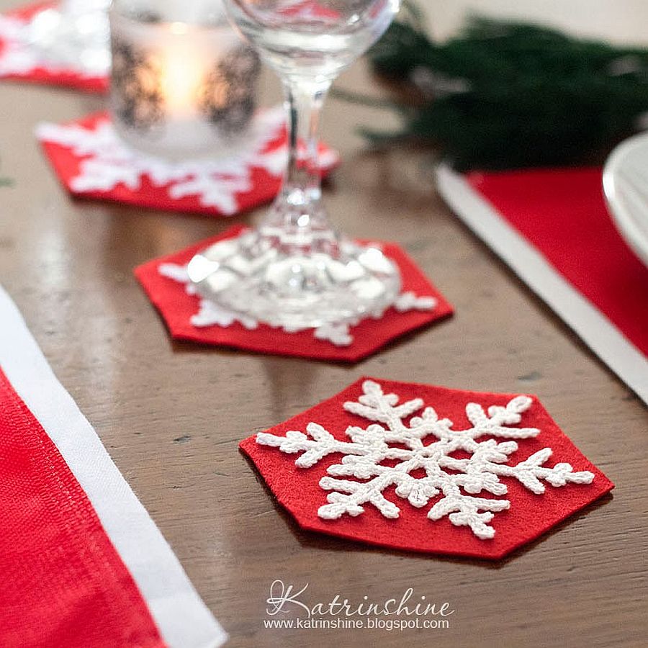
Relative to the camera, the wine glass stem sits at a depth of 544 millimetres.
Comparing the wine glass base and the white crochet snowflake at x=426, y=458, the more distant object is the wine glass base.
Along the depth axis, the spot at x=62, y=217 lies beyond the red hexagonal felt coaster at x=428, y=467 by 131 millimetres.
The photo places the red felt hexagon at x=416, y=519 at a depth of 439 millimetres.
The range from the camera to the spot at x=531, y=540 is 435 millimetres.
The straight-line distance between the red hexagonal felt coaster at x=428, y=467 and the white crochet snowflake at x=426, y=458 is 5 millimetres.
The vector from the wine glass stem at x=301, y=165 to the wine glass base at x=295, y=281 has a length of 42 millimetres.
